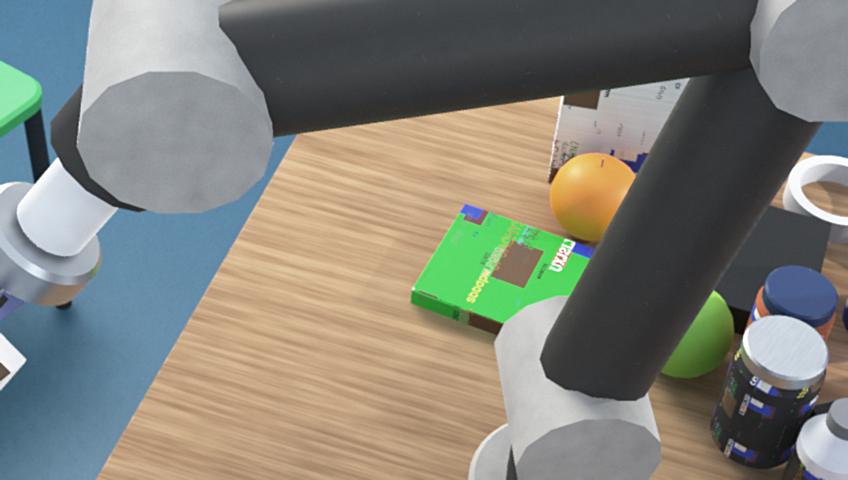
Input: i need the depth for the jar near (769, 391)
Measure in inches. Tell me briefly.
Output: Maybe 43.0 inches.
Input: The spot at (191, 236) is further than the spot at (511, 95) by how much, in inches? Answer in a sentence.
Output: I'd say 69.2 inches.
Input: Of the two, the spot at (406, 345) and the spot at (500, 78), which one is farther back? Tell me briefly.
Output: Farther: the spot at (406, 345)
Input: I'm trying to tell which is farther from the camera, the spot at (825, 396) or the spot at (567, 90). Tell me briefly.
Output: The spot at (825, 396), by depth.
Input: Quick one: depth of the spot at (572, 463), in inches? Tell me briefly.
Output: Close to 38.8 inches.
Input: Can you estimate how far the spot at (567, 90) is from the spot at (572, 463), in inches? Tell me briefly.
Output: Approximately 12.4 inches.
